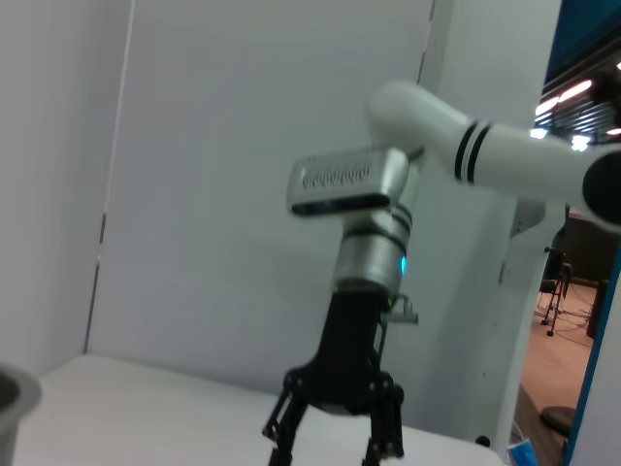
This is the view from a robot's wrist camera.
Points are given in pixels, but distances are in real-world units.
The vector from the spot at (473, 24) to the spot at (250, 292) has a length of 0.47 m.
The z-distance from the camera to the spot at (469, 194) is 0.81 m.
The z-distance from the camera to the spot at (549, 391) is 3.68 m.
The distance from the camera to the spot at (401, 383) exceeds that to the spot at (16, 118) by 0.24 m.
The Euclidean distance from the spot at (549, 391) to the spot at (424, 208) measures 3.32 m.
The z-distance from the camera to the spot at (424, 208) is 0.81 m.
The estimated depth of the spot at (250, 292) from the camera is 0.83 m.
